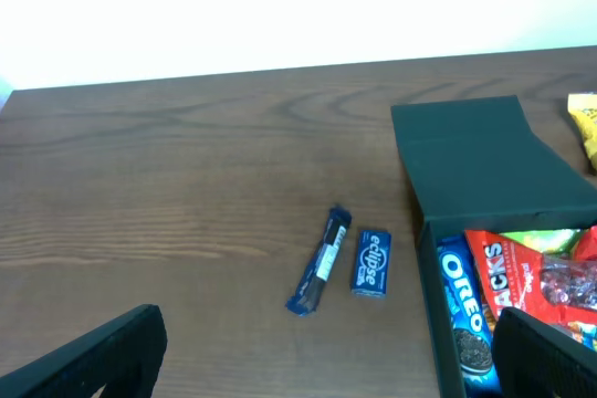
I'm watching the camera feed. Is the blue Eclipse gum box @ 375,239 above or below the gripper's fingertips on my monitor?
Above

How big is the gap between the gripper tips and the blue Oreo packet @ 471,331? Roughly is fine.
Around 326 millimetres

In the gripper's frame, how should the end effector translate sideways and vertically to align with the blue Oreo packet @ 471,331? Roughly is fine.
150 millimetres to the right; 210 millimetres down

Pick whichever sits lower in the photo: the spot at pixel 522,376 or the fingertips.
The spot at pixel 522,376

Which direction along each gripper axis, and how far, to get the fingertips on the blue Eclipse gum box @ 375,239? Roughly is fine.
62 millimetres to the right; 168 millimetres down; 307 millimetres forward

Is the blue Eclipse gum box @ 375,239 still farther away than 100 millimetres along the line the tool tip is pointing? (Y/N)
Y

